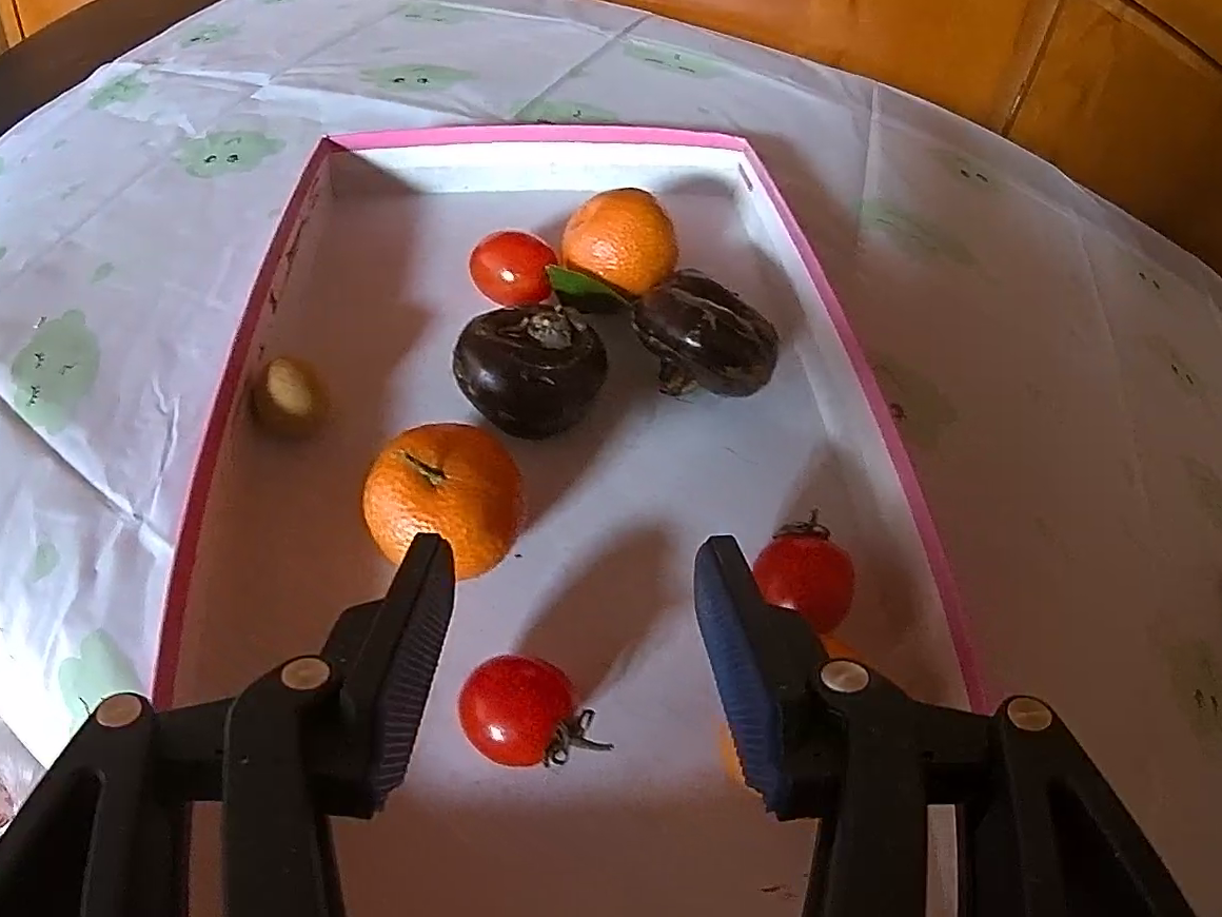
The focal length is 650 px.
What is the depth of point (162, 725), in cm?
6.5
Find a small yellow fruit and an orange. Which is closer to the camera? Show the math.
Small yellow fruit: pixel (292, 407), depth ~ 16.9 cm
Orange: pixel (438, 479), depth ~ 14.1 cm
Comparison: 14.1 < 16.9
Closer: orange
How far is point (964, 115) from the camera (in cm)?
42.1
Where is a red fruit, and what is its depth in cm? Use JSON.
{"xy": [801, 573], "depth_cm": 14.6}
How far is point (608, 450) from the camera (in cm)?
19.0
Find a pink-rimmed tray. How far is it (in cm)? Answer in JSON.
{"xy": [626, 878], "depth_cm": 11.5}
